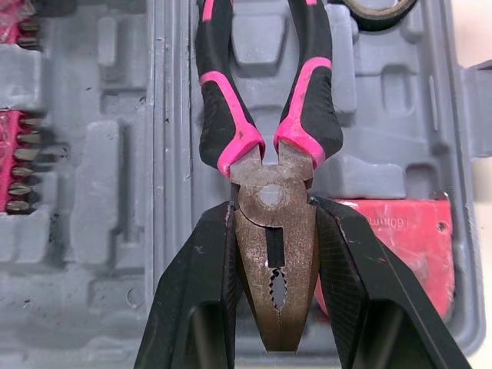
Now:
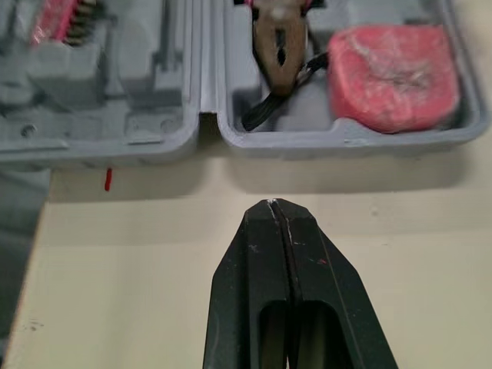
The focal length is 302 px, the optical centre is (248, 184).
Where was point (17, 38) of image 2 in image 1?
out of view
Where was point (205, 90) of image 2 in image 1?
hidden
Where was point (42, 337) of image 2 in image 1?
out of view
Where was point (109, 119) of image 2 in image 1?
[69, 285]
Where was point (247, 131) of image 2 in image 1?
hidden
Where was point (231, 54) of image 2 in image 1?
hidden
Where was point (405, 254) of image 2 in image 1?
out of view
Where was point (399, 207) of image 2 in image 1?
out of view
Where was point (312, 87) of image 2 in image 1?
hidden
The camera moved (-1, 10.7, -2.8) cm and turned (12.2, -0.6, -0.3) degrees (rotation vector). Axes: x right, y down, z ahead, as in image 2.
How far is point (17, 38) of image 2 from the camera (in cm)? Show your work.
Match in image 1: out of view, so can't triangulate
Depth by eye ≈ 16.5 cm
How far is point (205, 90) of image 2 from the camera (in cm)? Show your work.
Match in image 1: hidden, so can't triangulate
Depth by eye ≈ 14.5 cm
